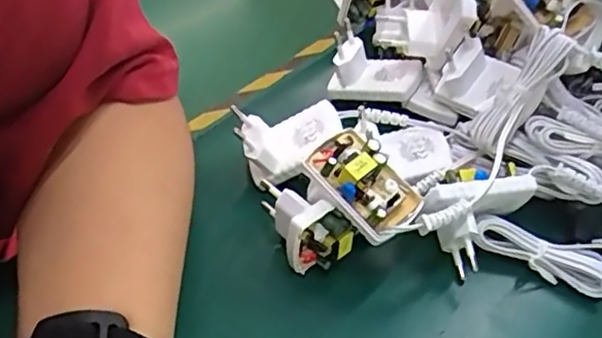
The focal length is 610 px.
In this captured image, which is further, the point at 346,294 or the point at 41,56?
the point at 346,294

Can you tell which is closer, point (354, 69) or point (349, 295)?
point (349, 295)

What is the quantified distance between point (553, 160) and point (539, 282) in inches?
2.72

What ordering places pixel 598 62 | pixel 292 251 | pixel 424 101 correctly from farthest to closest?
1. pixel 424 101
2. pixel 598 62
3. pixel 292 251

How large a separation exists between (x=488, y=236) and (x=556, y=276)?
41 mm

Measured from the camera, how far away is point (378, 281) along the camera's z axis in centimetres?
32.9

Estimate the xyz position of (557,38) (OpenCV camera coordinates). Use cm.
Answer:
(13.9, -7.1, 32.9)

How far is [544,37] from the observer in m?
0.329

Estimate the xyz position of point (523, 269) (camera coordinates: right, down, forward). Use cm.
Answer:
(12.3, 5.6, 33.7)

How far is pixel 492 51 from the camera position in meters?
0.385

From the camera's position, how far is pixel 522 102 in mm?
341

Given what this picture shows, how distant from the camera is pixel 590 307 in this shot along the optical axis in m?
0.324

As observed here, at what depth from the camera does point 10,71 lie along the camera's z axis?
0.240 m

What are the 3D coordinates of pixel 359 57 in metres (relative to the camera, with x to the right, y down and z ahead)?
(0.041, -0.078, 0.424)

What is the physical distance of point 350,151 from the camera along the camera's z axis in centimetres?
31.4

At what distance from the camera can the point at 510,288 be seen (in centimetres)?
33.8

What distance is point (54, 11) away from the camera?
0.241 m

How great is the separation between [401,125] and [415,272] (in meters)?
0.089

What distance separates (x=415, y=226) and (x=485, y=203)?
5.7cm

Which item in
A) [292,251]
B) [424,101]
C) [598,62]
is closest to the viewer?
[292,251]

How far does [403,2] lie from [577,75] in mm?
146

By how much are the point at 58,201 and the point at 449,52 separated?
0.227m

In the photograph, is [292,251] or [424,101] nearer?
[292,251]
